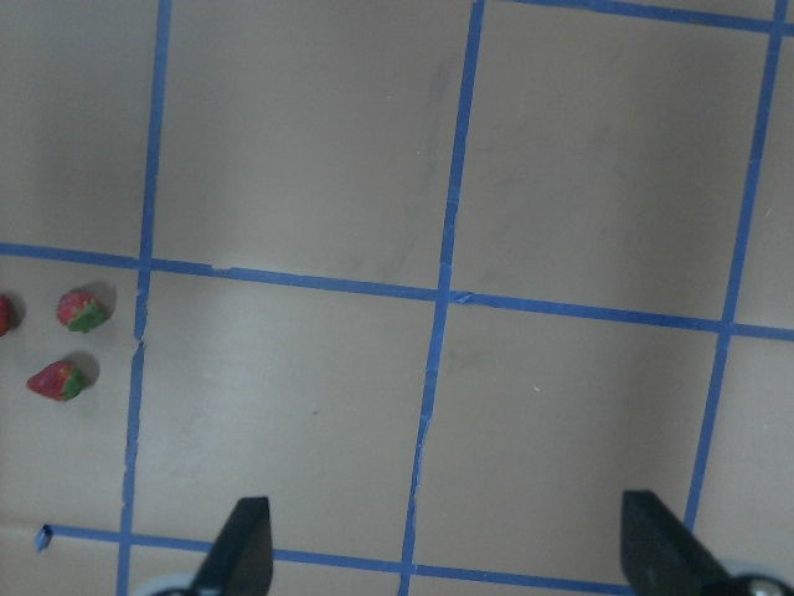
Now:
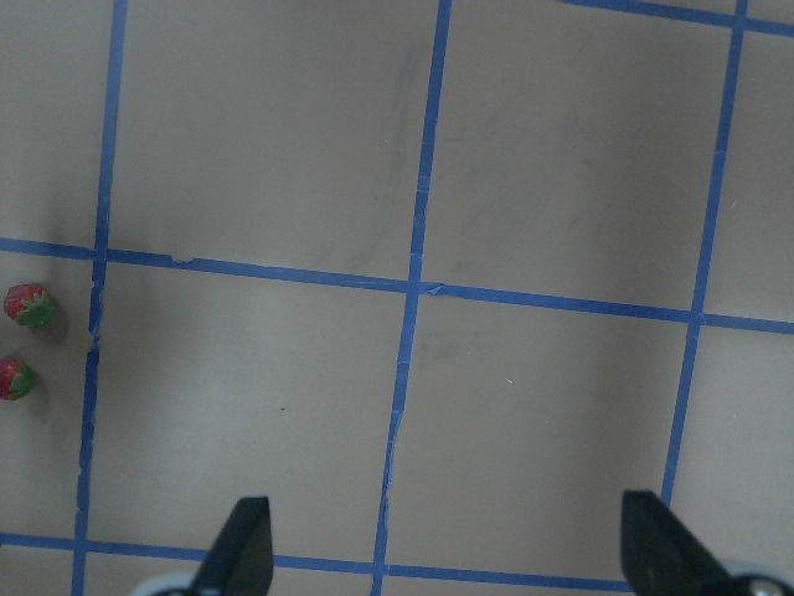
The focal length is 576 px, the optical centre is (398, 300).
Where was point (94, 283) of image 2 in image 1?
[139, 291]
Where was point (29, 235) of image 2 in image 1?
[78, 245]
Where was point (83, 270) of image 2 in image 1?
[129, 278]
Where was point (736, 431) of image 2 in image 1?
[766, 441]
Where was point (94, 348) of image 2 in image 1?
[139, 352]
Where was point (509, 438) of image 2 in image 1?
[536, 445]
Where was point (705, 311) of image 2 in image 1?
[735, 321]
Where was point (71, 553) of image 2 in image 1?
[117, 545]
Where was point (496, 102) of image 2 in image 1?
[526, 113]
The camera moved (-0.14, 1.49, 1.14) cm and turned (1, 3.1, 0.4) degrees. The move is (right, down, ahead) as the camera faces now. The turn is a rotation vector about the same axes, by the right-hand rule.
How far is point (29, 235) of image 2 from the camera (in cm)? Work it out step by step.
In image 1: (78, 245)
Lens distortion: small
Corrected for the turn = (78, 245) rotated by (-1, -3.1, -0.4) degrees = (36, 256)
Shift in y = 256 - 235 = 21 px
Pixels from centre = 256 - 300 = -44 px
Depth = (focal length * move down - pixels from centre * move ahead) / shift = (576 * 1.49 - (-44) * 1.14) / 21 = (858.24 - (-50.16)) / 21 = 908.4 / 21 = 43.3 cm
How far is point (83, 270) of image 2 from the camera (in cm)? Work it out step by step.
In image 1: (129, 278)
Lens distortion: small
Corrected for the turn = (129, 278) rotated by (-1, -3.1, -0.4) degrees = (90, 290)
Shift in y = 290 - 270 = 20 px
Pixels from centre = 290 - 300 = -10 px
Depth = (focal length * move down - pixels from centre * move ahead) / shift = (576 * 1.49 - (-10) * 1.14) / 20 = (858.24 - (-11.4)) / 20 = 869.64 / 20 = 43.5 cm
